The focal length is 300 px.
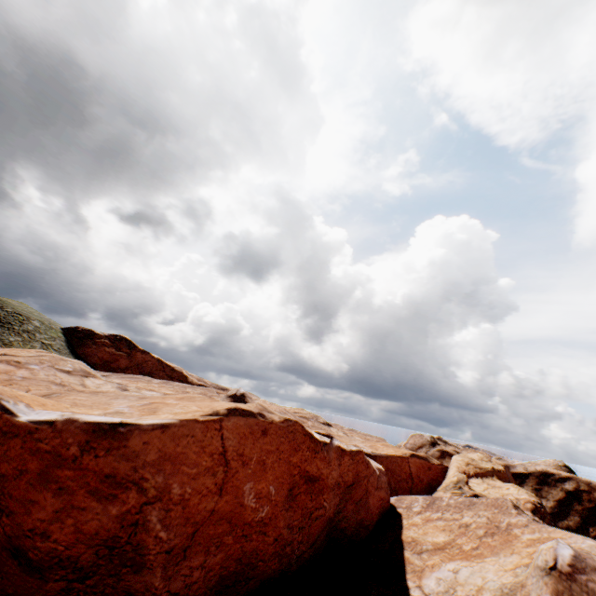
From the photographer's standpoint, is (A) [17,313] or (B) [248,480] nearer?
(B) [248,480]

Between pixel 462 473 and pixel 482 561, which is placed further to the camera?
pixel 462 473

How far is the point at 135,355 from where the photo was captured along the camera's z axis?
5316cm

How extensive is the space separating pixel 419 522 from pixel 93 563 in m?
21.3

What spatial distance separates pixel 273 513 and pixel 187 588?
14.0 feet

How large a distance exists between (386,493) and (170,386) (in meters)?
28.5

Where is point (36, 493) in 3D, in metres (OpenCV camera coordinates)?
(-8.43, 6.30, 9.62)

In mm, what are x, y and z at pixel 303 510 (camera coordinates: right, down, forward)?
(289, 11994, 16797)

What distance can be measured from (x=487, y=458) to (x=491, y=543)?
86.3ft

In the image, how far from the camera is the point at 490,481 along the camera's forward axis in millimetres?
34906

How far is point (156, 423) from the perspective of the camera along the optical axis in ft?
36.3

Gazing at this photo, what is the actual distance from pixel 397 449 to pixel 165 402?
35.2 meters

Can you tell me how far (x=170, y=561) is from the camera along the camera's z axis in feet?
37.1

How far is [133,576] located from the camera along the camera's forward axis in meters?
10.8

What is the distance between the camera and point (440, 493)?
31.0 metres

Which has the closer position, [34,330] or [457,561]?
[457,561]

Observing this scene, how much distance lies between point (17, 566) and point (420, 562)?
20.4m

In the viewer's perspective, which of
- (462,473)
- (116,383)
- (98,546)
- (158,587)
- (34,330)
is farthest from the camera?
(34,330)

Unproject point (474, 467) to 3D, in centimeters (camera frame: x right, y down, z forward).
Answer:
(2178, 2086, 3678)

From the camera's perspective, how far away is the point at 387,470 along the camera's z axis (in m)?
34.5

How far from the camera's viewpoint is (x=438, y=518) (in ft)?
72.4

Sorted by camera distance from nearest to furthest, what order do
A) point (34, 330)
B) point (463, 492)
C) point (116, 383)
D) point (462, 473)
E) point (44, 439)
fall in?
point (44, 439) → point (116, 383) → point (463, 492) → point (462, 473) → point (34, 330)

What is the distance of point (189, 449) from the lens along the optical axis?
38.4ft
